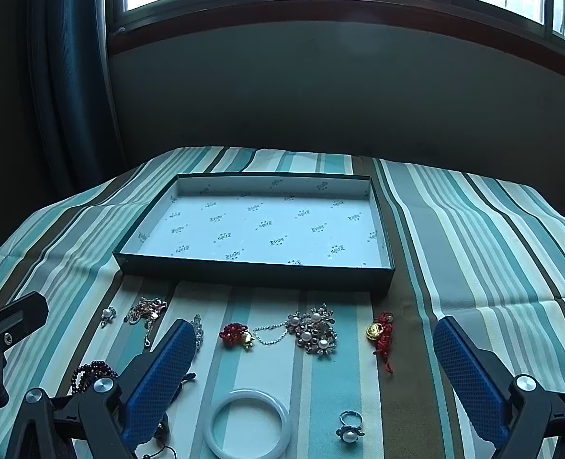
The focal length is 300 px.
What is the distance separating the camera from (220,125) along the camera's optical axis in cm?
91.1

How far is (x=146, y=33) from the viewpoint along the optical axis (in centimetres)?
74.8

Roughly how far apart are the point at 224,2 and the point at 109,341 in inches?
36.18

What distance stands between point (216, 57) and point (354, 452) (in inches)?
37.88

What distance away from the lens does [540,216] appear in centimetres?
40.8

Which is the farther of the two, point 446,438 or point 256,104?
point 256,104

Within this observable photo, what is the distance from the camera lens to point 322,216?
0.424 m

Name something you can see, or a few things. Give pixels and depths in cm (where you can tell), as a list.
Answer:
- pearl ring [349, 429]
- white bangle [247, 429]
- shallow dark-walled tray [258, 272]: 30.4 cm
- striped tablecloth [478, 255]: 33.5 cm

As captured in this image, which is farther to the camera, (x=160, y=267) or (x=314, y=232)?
(x=314, y=232)

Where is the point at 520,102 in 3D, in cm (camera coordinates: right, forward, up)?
(72.9, 63.0, 41.6)

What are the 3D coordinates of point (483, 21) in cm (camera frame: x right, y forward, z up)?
(55.3, 53.5, 61.7)

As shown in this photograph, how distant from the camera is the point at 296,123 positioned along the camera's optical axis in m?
0.862

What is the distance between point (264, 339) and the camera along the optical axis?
26.6 centimetres

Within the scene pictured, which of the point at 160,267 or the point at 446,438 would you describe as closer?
the point at 446,438

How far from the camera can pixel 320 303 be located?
0.297m

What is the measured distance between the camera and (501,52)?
0.566m

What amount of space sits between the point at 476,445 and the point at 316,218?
1.146 ft

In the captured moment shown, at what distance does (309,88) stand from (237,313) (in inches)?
28.13
